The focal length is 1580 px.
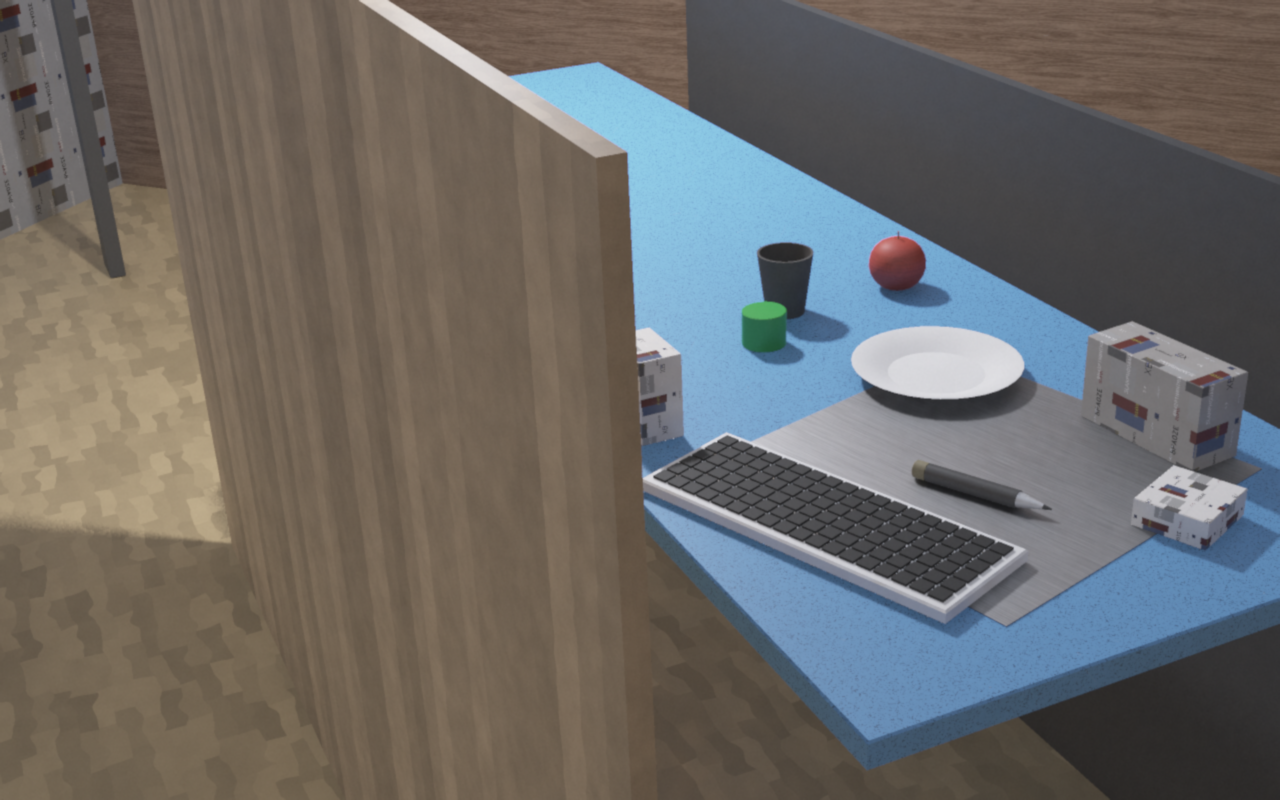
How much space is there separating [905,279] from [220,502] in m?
1.859

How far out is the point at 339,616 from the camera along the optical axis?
2.120 m

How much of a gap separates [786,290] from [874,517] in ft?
1.635

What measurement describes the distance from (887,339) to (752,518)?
43.3 cm

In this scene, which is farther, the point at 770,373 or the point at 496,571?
the point at 770,373

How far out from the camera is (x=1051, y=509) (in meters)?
1.485

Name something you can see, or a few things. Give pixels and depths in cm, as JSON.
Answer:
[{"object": "box", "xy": [1163, 395], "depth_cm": 155.8}, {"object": "marker", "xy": [975, 486], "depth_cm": 152.0}]

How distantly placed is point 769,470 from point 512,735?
1.212 ft

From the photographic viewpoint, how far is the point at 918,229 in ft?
8.303

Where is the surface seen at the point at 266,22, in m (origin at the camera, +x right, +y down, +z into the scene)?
(-0.397, -0.401, 1.682)

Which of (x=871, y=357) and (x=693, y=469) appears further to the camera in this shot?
(x=871, y=357)

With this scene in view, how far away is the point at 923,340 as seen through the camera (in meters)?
1.831

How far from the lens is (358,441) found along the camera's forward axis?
5.681ft

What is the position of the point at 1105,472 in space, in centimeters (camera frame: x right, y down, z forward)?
(45.9, 7.2, 156.2)

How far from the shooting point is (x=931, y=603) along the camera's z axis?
1.346m

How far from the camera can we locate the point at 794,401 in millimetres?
1732

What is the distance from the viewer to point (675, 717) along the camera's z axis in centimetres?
261.8

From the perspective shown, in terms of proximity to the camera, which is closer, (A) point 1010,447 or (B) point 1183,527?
(B) point 1183,527
